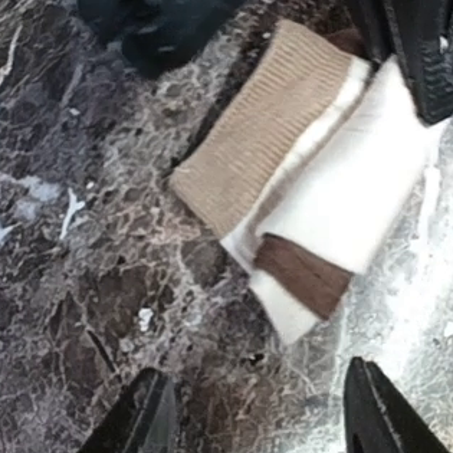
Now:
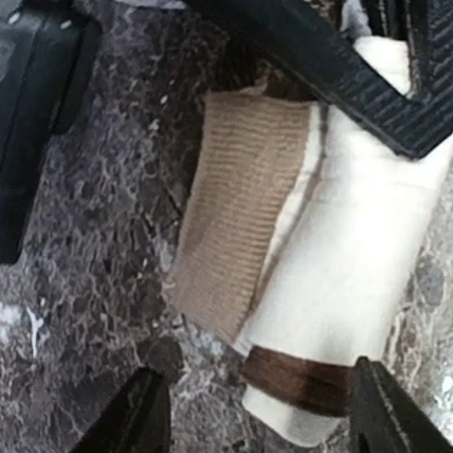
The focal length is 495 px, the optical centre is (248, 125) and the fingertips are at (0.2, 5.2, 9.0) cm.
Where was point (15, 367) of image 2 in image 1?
[32, 247]
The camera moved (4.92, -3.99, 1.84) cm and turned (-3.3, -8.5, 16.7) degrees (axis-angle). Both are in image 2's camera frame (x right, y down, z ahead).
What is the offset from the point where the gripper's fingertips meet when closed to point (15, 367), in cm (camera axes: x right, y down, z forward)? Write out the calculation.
Same point in image 1: (32, 247)
Lens distortion: too large to triangulate
Depth ≈ 15.7 cm
Right of the camera ≈ -8.8 cm
Down from the camera ≈ 9.1 cm
From the fingertips = (right, down, depth) − fingertips = (-8.8, 9.1, 15.7) − (0.2, 5.2, 9.0) = (-9.0, 3.9, 6.7) cm
Between the fingers? no
